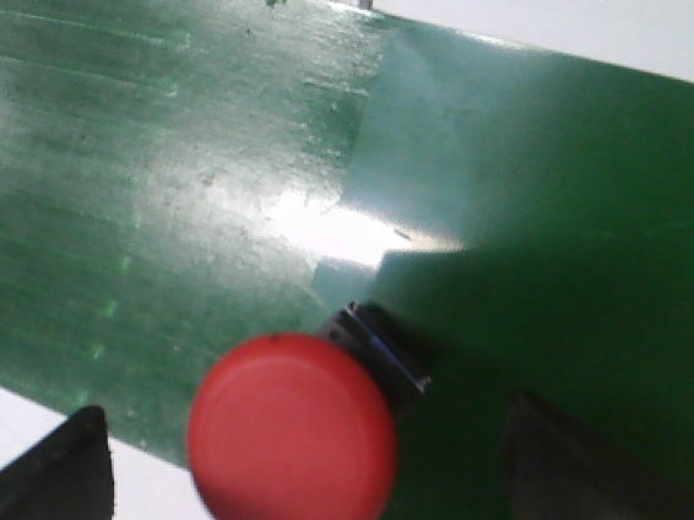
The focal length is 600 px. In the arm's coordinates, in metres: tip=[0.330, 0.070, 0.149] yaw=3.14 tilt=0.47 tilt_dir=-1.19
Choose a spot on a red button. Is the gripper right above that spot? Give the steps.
Red button: pixel (292, 435)
Going straight down, the gripper lands at: (316, 445)
Error right in the image: about -0.001 m
Error up in the image: about 0.004 m
Image right, in the arm's axes = (cos(yaw), sin(yaw)) = (cos(3.14), sin(3.14)) = (-1.000, 0.002)
Image up, in the arm's axes = (-sin(yaw), cos(yaw)) = (-0.002, -1.000)
Move = error right * image right + error up * image up = -0.001 * (-1.000, 0.002) + 0.004 * (-0.002, -1.000) = (0.001, -0.004) m
Goal = tip + move = (0.330, 0.070) + (0.001, -0.004) = (0.331, 0.066) m
Length of the move = sqrt(0.001^2 + (-0.004)^2) = 0.004 m
Lined up (within 0.02 m)? 0.004 < 0.02, so yes
